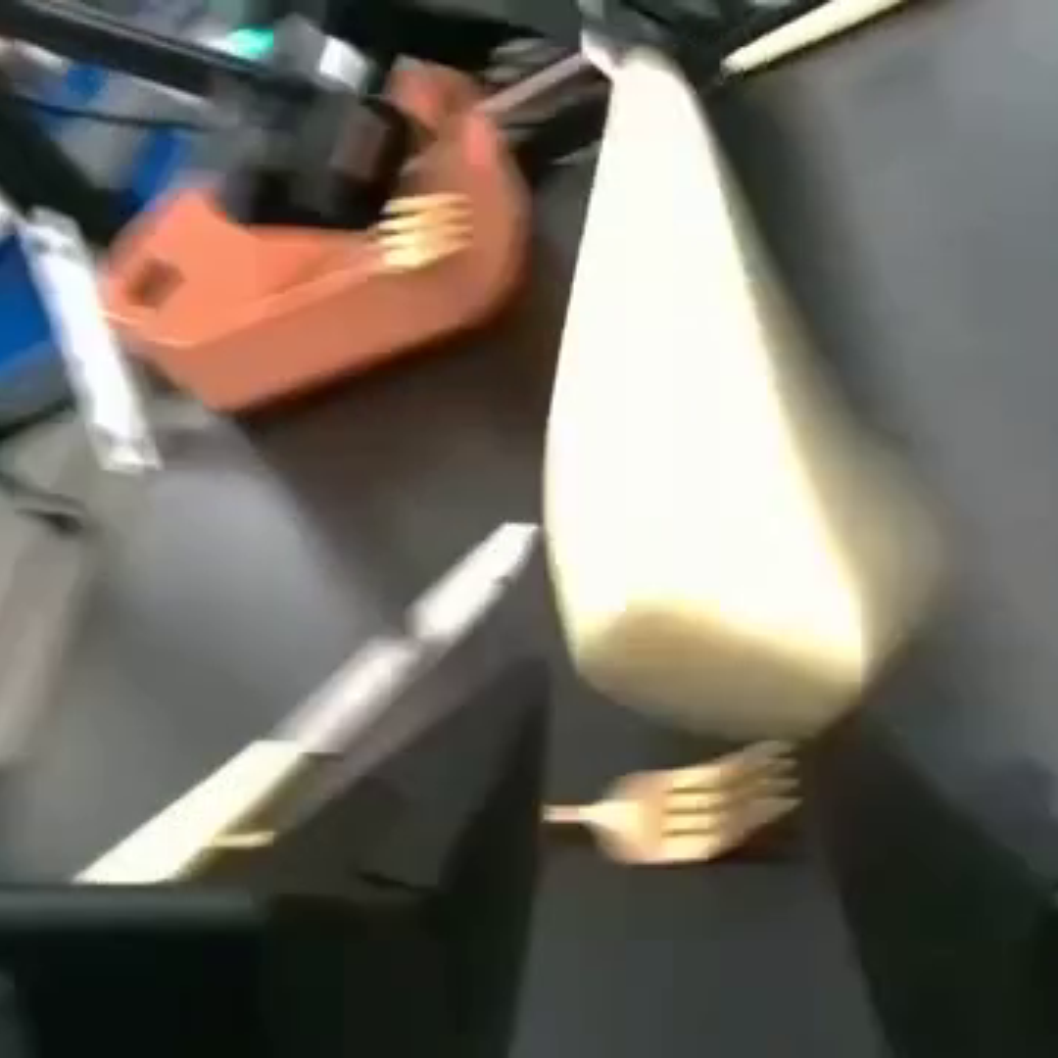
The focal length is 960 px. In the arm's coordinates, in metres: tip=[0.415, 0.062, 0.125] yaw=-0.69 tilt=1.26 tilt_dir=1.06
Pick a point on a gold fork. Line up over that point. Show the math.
Gold fork: at (674, 818)
Spot straight below the gripper: (684, 693)
Offset right in the image ≈ -0.049 m
Offset up in the image ≈ 0.061 m (measured parallel to the ground, though from here the point appears below the landing spot)
Image right, in the arm's axes = (cos(yaw), sin(yaw)) = (cos(-0.69), sin(-0.69)) = (0.771, -0.637)
Image up, in the arm's axes = (-sin(yaw), cos(yaw)) = (0.637, 0.771)
Move = offset right × image right + offset up × image up = -0.049 × (0.771, -0.637) + 0.061 × (0.637, 0.771) = (0.001, 0.078) m
Target = tip + move = (0.415, 0.062) + (0.001, 0.078) = (0.416, 0.140) m
Distance to move = √(0.001² + 0.078²) = 0.078 m
Lined up to begin with (within 0.02 m)? 0.078 ≥ 0.02, so no
